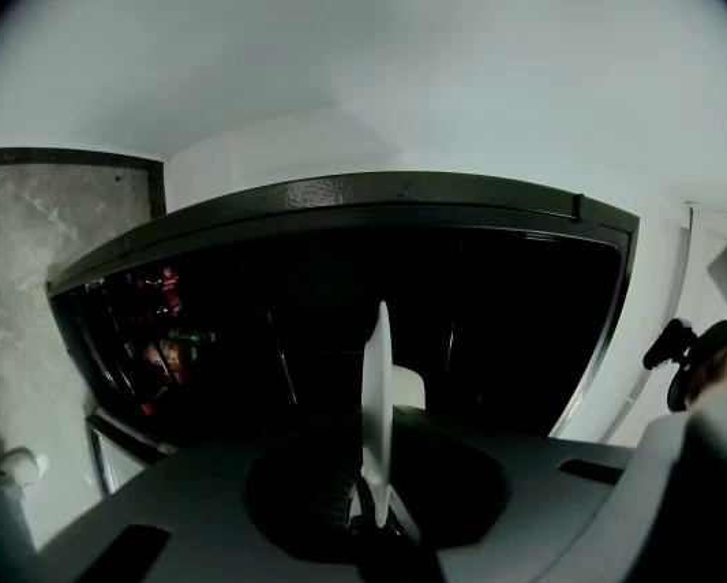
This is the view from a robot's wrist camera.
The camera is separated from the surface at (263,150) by 18.7 inches.
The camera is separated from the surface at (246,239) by 5.0 inches.
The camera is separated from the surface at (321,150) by 18.7 inches.
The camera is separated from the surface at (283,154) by 18.9 inches.
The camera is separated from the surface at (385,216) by 4.6 inches.
